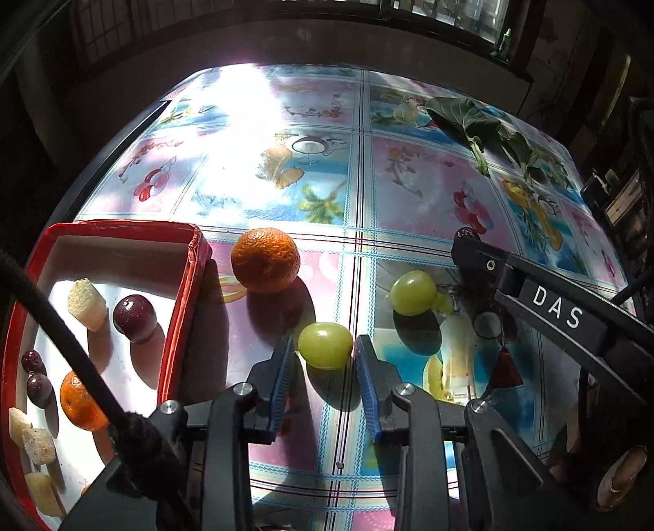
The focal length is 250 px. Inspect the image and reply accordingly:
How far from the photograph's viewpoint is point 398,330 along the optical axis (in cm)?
13.6

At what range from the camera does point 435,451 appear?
49 mm

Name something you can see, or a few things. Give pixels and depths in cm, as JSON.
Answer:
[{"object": "dark plum", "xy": [133, 317], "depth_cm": 10.5}, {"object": "green grape", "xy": [325, 345], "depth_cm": 11.2}, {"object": "red tray", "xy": [192, 278], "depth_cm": 11.3}, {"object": "orange", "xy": [265, 259], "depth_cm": 11.9}]

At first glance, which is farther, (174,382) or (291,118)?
(291,118)

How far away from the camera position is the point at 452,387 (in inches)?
4.71

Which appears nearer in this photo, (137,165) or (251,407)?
(251,407)

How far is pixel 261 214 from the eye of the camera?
6.75 inches

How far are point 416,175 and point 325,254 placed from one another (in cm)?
11.9

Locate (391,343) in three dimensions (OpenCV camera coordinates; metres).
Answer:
(0.037, 0.037, 0.132)

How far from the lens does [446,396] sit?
0.384ft

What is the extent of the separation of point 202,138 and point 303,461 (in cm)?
29.8

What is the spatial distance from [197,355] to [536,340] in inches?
8.97

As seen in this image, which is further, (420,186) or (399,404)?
(420,186)

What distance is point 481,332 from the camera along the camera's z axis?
0.135 m

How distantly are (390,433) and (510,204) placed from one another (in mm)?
249

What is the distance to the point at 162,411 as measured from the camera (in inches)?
2.40

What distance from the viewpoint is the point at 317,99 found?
0.268 m

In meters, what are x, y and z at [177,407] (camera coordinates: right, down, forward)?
(-0.048, 0.043, 0.065)
